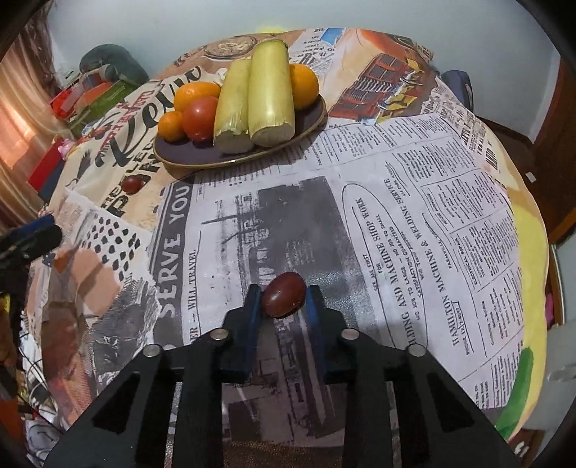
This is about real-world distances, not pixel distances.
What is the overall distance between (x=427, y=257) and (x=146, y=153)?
0.313m

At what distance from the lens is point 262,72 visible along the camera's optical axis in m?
0.147

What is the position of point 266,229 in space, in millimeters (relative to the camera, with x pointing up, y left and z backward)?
(6, 10, -149)

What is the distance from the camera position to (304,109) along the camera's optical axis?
0.670 ft

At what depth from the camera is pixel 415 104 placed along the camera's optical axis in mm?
200

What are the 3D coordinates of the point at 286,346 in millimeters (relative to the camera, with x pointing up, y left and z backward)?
(-57, -3, -108)

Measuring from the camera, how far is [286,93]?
14.6 centimetres

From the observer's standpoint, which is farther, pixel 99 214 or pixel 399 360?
pixel 99 214

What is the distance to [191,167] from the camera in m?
0.166

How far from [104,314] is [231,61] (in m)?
0.495

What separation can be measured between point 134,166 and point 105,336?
0.677 ft

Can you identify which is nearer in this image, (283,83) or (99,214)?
(283,83)

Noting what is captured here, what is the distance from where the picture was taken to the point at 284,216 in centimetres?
15.3

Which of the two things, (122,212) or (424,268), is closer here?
(424,268)

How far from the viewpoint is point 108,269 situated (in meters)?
0.150

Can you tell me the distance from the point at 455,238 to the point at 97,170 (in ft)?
1.373

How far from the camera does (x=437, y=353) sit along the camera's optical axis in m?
0.091

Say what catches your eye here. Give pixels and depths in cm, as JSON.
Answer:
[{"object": "printed cloth", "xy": [414, 215], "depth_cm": 13.6}, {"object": "red tomato", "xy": [200, 116], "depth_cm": 17.7}, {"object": "dark oval plate", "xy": [202, 154], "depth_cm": 19.3}, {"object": "small dark red fruit", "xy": [284, 293], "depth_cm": 11.3}]
